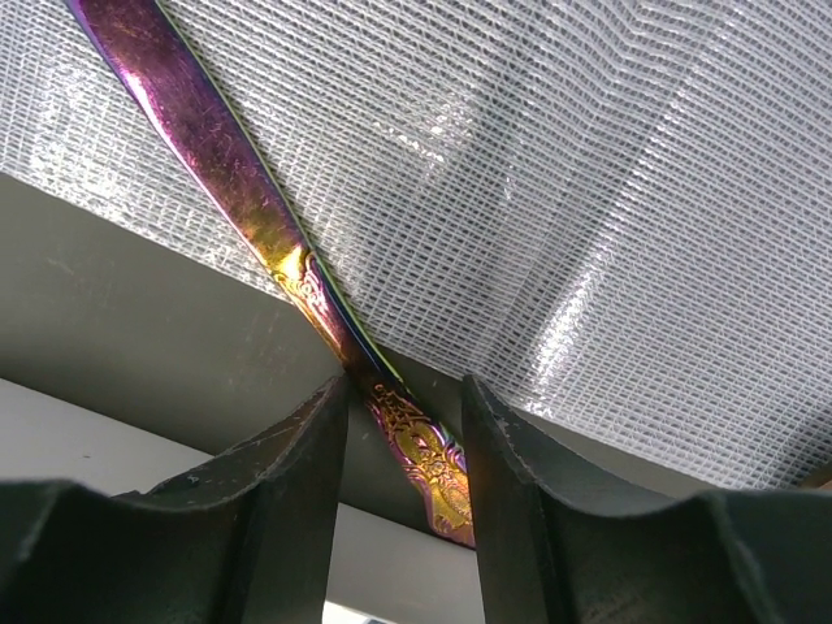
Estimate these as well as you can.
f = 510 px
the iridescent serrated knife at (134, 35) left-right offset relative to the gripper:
0.062 m left
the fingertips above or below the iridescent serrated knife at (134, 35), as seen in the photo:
below
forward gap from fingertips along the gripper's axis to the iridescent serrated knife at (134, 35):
0.046 m
